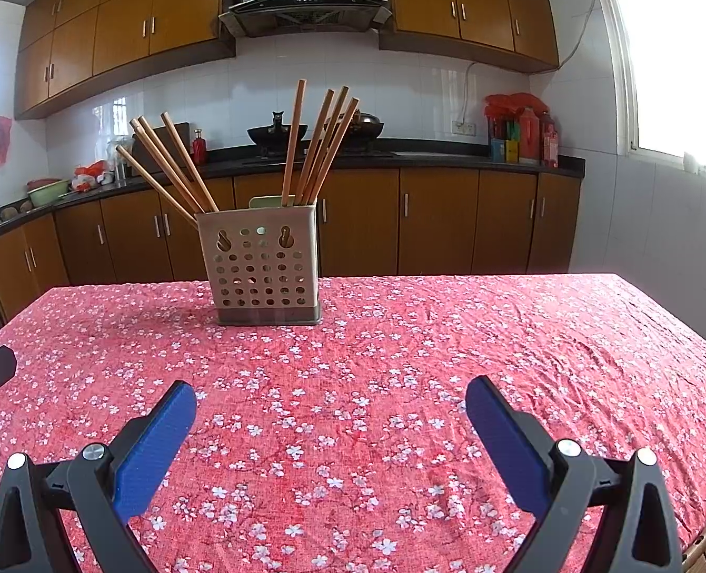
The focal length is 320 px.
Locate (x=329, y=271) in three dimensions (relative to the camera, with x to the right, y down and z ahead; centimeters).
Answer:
(-11.4, -7.3, 159.7)

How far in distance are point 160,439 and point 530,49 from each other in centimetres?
230.4

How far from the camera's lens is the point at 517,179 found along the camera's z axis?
150.2cm

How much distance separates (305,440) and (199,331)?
215 millimetres

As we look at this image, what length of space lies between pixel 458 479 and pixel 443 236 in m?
1.499

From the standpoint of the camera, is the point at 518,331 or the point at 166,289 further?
the point at 166,289

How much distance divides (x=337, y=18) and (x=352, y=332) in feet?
6.084

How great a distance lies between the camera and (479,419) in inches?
3.86

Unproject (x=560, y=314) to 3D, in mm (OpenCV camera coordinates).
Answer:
(306, 41, 406)

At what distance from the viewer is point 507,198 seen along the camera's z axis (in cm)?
153.8

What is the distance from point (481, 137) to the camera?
6.362 feet

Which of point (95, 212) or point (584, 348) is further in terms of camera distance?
point (95, 212)

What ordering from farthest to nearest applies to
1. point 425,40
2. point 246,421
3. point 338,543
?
point 425,40 > point 246,421 > point 338,543

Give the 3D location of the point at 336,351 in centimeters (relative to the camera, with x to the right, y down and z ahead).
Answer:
(-1.8, 6.9, 34.1)

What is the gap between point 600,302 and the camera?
439mm

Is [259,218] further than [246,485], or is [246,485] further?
[259,218]

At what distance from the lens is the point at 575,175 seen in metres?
1.513

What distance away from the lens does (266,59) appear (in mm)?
1587

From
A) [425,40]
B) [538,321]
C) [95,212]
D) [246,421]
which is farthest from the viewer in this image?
[425,40]

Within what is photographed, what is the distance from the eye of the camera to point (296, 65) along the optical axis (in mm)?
1630

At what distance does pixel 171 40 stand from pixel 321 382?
1.878 metres

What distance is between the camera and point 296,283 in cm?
36.6

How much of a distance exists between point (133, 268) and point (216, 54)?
1.340 meters
